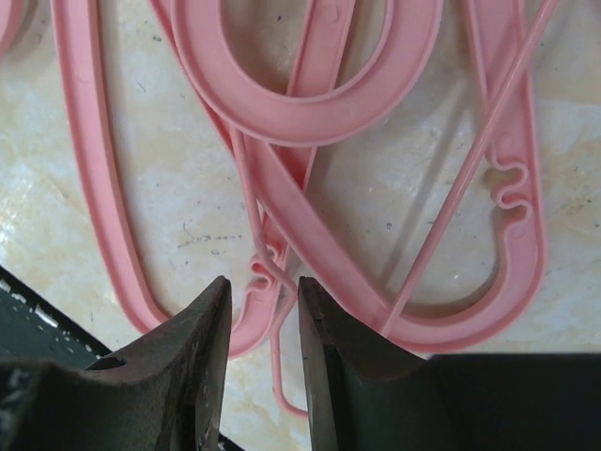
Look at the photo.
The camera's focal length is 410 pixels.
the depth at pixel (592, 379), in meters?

0.035

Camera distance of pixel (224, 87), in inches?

5.4

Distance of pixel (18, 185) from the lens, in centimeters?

18.6

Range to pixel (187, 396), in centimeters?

7.3

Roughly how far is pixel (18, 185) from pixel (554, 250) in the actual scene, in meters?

0.239

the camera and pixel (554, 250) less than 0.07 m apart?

no

